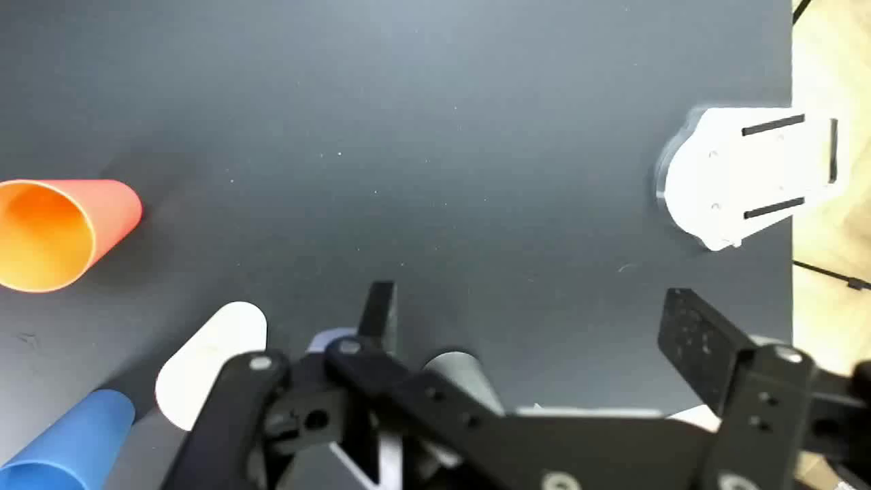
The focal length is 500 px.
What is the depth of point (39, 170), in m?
0.51
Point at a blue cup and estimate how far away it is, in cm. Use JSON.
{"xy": [64, 461], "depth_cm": 44.2}
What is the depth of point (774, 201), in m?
0.66
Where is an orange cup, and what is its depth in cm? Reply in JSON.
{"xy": [68, 218], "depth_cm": 51.1}
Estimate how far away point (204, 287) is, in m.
0.57
